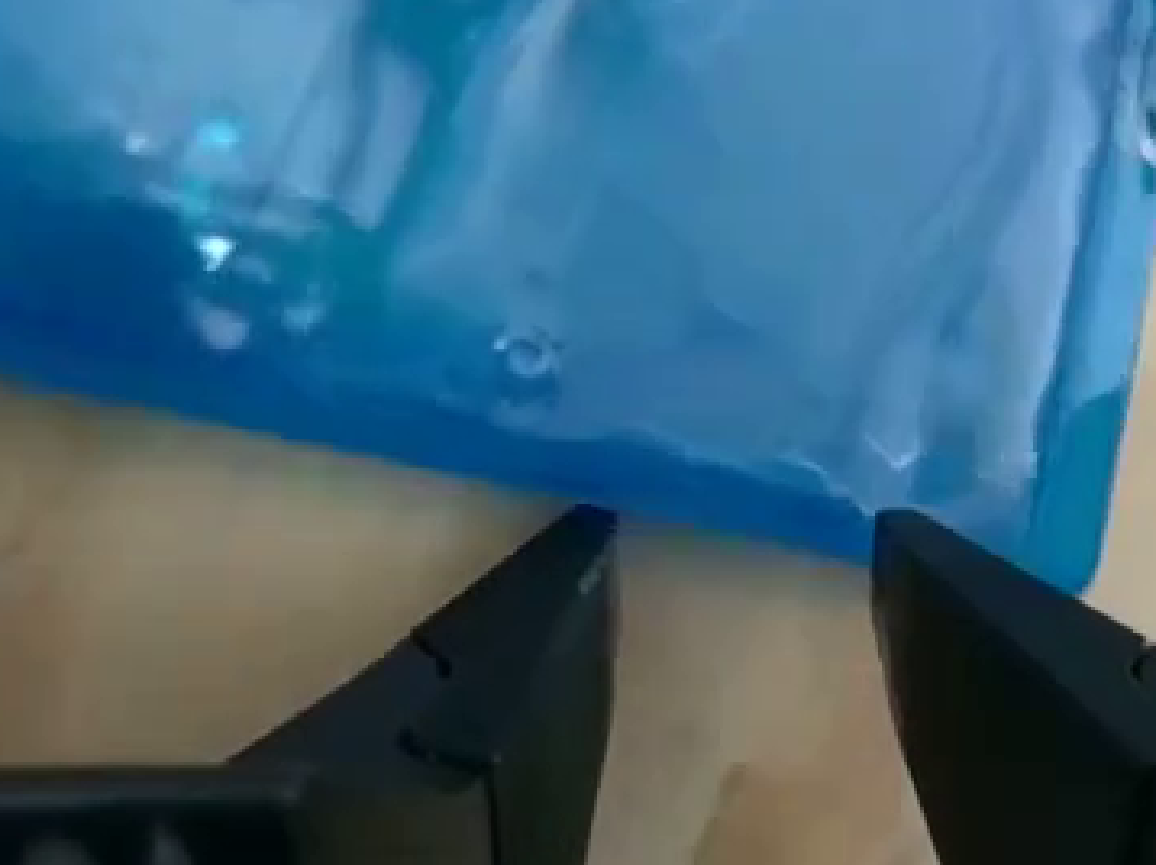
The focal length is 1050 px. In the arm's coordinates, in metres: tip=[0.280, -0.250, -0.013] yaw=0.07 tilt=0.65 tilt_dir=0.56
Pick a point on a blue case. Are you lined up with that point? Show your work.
Blue case: pixel (537, 133)
Where the gripper would land if lowered vertically: (694, 537)
Gap right in the picture ~ -0.020 m
Gap up in the picture ~ 0.043 m
Picture right, in the arm's axes = (cos(yaw), sin(yaw)) = (cos(0.07), sin(0.07)) = (0.998, 0.070)
Picture up, in the arm's axes = (-sin(yaw), cos(yaw)) = (-0.070, 0.998)
Move = gap right * picture right + gap up * picture up = -0.020 * (0.998, 0.070) + 0.043 * (-0.070, 0.998) = (-0.023, 0.042) m
New position = tip + move = (0.280, -0.250) + (-0.023, 0.042) = (0.257, -0.208) m
Distance to move = sqrt((-0.023)**2 + 0.042**2) = 0.048 m
Lined up (within 0.02 m)? 0.048 >= 0.02, so no
